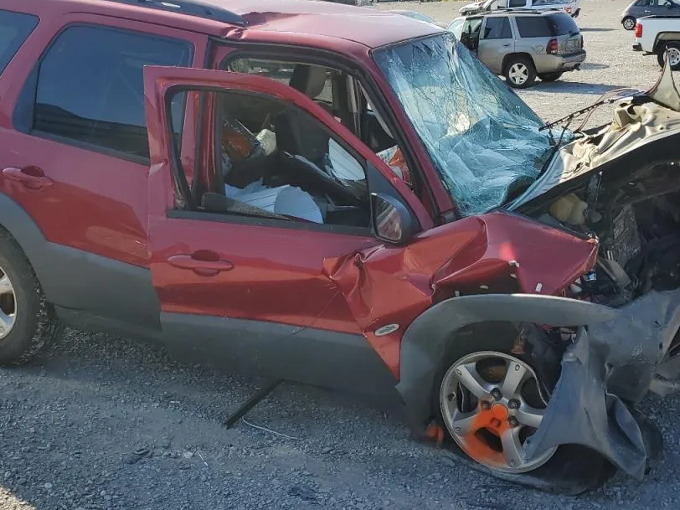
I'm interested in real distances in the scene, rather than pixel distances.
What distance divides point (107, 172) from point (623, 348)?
2.44 metres

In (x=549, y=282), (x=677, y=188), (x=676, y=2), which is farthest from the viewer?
(x=676, y=2)

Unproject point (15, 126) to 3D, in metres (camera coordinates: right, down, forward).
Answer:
(-1.61, -0.64, 4.42)

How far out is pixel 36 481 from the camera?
3842 mm

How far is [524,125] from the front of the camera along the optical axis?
16.1 feet

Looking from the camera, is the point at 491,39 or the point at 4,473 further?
the point at 491,39

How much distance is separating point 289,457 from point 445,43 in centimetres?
235

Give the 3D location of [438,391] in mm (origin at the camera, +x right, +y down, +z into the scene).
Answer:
(428, 594, 3857)

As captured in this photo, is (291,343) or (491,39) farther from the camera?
(491,39)

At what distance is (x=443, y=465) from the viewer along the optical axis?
395 centimetres

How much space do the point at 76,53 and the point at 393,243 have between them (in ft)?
6.29

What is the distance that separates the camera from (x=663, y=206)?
177 inches

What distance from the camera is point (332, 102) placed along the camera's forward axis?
4490mm

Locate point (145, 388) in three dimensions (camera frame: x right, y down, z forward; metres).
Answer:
(-1.03, 0.70, 4.69)

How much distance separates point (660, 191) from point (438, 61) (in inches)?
50.8

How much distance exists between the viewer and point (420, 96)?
4.16 metres

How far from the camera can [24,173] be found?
172 inches

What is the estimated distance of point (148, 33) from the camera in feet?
13.9

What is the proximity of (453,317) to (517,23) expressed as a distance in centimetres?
1705

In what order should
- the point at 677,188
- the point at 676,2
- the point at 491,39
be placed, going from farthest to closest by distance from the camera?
1. the point at 676,2
2. the point at 491,39
3. the point at 677,188

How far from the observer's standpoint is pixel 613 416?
3.60 metres

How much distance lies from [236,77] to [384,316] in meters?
1.19

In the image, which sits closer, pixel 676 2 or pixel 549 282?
pixel 549 282
